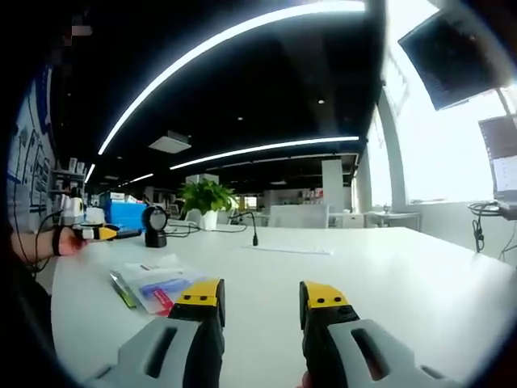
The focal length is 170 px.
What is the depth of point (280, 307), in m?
0.194
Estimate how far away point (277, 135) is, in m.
3.781
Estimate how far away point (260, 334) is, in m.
0.138
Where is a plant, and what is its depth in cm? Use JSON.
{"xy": [205, 196], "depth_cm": 93.9}
